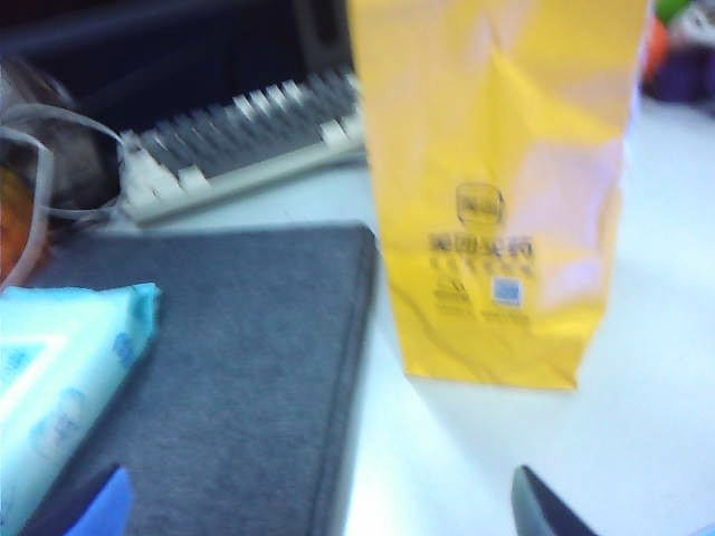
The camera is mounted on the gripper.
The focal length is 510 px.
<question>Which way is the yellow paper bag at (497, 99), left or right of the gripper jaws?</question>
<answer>right</answer>
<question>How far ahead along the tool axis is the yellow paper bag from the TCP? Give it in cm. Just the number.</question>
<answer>12.5</answer>
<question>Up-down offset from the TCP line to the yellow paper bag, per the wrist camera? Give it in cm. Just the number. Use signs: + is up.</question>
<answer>4.4</answer>
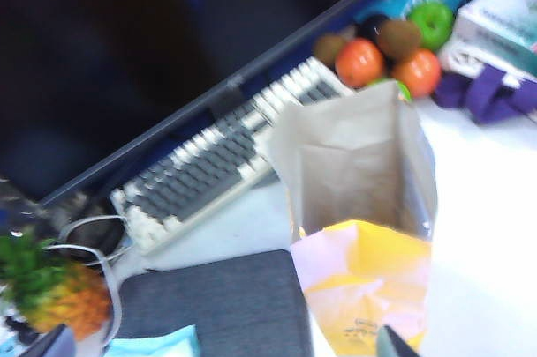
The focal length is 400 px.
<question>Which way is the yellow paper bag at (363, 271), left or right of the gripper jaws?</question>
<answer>right</answer>
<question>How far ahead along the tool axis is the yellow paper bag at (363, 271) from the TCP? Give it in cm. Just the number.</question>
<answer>16.3</answer>
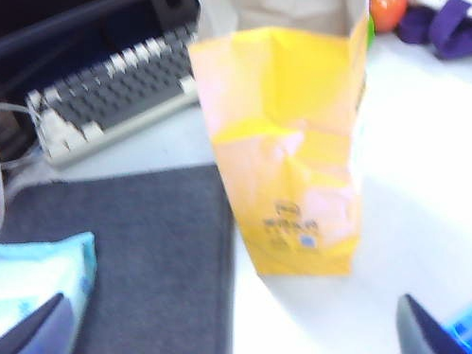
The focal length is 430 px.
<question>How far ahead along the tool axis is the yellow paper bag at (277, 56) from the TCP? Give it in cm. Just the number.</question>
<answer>17.1</answer>
